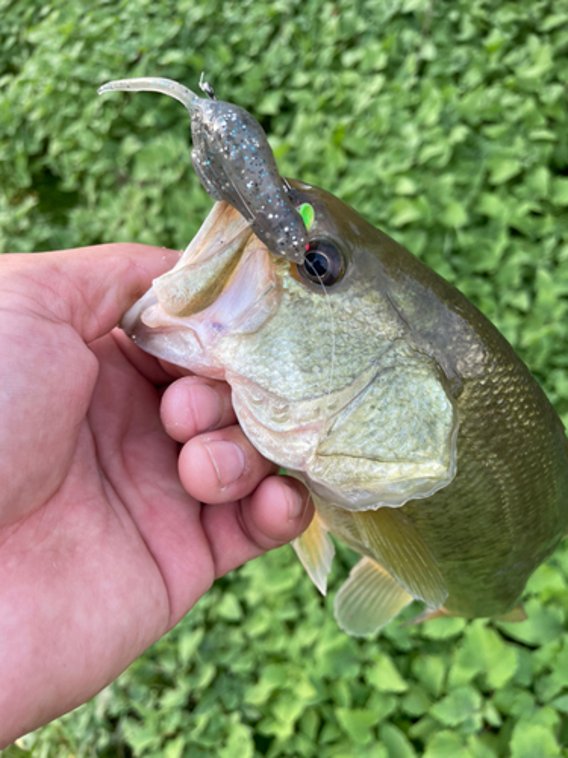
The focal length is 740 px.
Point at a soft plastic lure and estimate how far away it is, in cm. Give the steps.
Position in the image: (235, 164)
Opposite edges: (162, 79), (305, 252)
Size in the image = sqrt((305 - 162)**2 + (252 - 79)**2) = 224 px
Real size ~ 5.0 cm
Distance = focal length * real size / size in the image = 740 * 5.0 / 224 = 16.5 cm
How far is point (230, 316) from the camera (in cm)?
18.2
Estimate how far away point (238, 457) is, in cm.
20.1
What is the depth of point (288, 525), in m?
0.212
